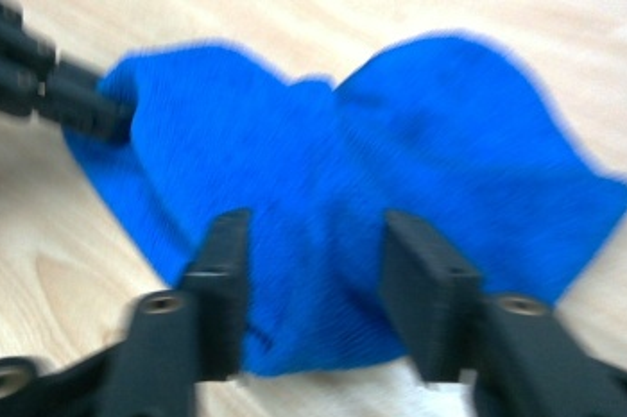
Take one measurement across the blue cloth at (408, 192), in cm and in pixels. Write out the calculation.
True size ≈ 19.8 cm
Opposite edges: (120, 221), (599, 174)
Size in pixels = √((599 − 120)² + (221 − 174)²) = 481 px
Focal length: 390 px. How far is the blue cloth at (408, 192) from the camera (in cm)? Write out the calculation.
Distance = focal length × true size ÷ size in pixels = 390 × 19.8 ÷ 481 = 16.1 cm
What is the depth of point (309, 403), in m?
0.133
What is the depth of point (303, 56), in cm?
23.1
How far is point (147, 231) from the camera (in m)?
0.176
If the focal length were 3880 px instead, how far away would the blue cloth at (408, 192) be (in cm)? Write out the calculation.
Distance = focal length × true size ÷ size in pixels = 3880 × 19.8 ÷ 481 = 159.7 cm
